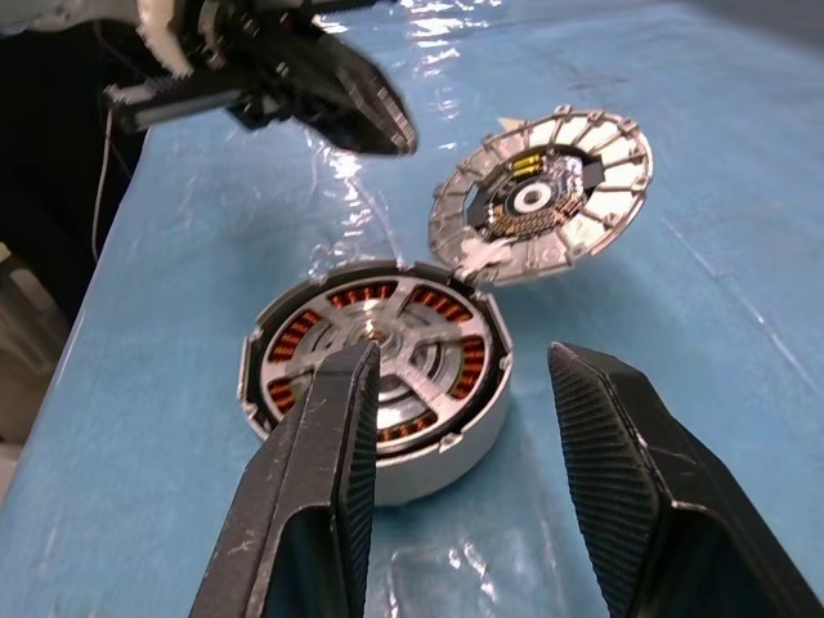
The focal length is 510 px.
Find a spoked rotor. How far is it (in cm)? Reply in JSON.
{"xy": [408, 339], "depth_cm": 17.7}
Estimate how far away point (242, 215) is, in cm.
30.4
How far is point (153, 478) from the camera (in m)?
0.185
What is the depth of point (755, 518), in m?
0.062
